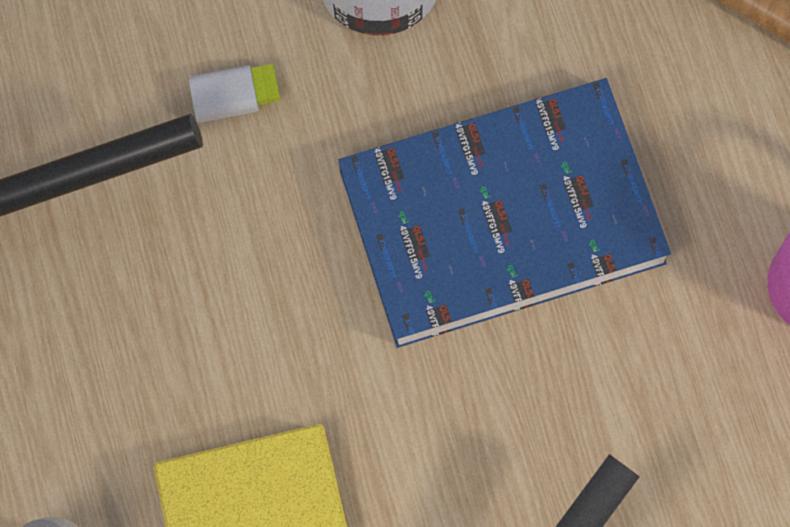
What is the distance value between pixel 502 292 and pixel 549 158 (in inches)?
3.61

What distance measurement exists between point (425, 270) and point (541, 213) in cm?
8.0

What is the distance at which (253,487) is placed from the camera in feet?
3.861

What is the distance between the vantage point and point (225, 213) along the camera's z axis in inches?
49.27

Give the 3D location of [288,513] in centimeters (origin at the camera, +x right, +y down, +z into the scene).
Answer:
(-6.3, 14.9, 117.2)

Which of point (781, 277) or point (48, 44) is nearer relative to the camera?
point (781, 277)

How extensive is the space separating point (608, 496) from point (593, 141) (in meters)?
0.235

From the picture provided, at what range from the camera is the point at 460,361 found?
122.3cm

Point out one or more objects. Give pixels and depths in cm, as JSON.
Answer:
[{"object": "book", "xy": [503, 212], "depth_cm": 122.3}]

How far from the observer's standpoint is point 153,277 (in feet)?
4.072

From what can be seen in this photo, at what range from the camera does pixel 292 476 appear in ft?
3.865

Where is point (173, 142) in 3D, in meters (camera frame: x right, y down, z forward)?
(-0.134, -0.073, 1.189)

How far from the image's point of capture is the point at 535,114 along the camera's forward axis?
1.240 m

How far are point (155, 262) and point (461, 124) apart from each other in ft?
0.694

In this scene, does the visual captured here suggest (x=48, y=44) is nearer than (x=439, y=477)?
No

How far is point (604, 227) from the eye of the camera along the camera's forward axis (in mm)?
1219

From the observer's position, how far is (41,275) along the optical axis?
124.3 centimetres
